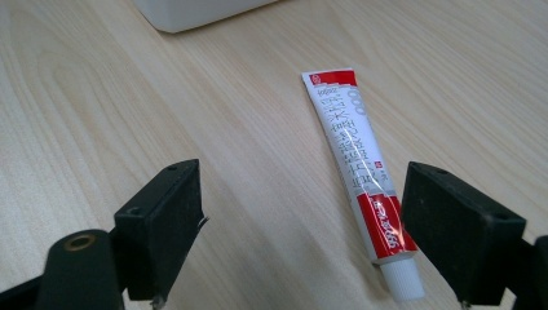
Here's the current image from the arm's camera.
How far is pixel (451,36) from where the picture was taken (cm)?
24
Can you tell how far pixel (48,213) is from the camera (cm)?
12
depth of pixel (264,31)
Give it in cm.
20
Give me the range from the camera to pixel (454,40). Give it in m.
0.23
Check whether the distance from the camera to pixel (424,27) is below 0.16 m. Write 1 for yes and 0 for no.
0
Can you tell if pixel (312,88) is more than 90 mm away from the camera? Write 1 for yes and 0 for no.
1
